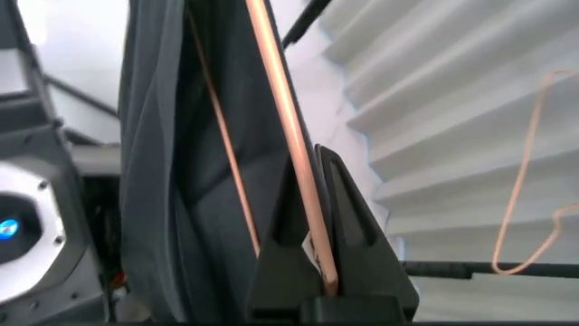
- Say whether the spot at (342, 110) is located less than 310 centimetres from the camera that shot this. (yes/no)
- Yes
- When you look at this picture and think about how far things are from the camera, which would you say is nearer, the spot at (539, 131) or the spot at (393, 182)?
- The spot at (539, 131)
- At what distance from the camera does the spot at (95, 79) appear? Answer in centimetres. Say it as you would aloud.
- One hundred five centimetres
- From where this photo was taken, how far away is the spot at (413, 197)? Answer in centimetres. Say it as you would aloud.
- One hundred thirty-one centimetres
